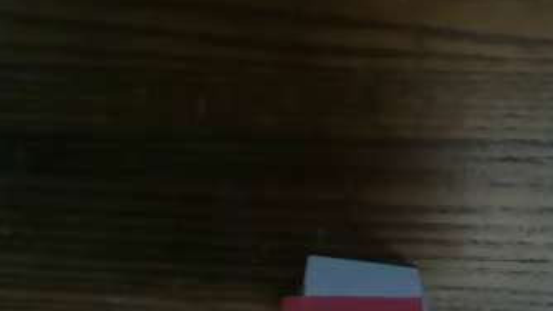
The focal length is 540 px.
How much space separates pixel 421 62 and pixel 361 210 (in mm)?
36

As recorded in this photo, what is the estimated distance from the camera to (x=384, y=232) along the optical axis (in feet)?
0.40

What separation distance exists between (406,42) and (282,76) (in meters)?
0.03

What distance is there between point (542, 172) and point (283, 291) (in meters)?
0.07

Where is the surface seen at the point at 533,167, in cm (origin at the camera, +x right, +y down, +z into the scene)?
(5.8, 0.3, 11.4)

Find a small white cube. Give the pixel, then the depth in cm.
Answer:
[361, 280], 11.9 cm

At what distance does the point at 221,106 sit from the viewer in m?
0.12

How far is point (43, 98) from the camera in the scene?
12.6 centimetres

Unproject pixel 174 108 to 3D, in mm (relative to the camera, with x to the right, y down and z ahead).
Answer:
(-22, -10, 122)

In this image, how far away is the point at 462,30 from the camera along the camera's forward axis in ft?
0.36

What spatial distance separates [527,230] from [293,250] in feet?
0.18

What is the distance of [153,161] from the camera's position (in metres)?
0.13

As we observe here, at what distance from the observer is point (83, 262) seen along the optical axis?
135 mm

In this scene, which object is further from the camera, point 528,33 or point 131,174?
point 131,174

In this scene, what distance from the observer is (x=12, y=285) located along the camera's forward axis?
5.47 inches

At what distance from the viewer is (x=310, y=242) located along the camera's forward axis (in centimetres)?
12.6
